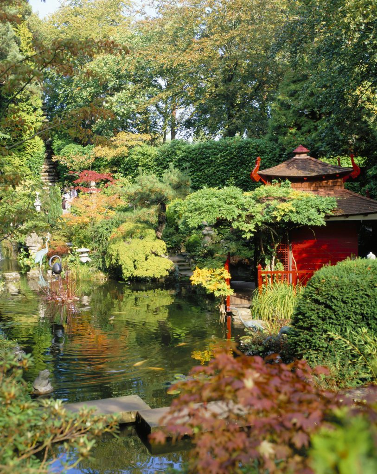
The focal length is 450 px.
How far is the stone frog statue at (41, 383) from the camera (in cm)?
600.8
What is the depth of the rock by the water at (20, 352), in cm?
724.2
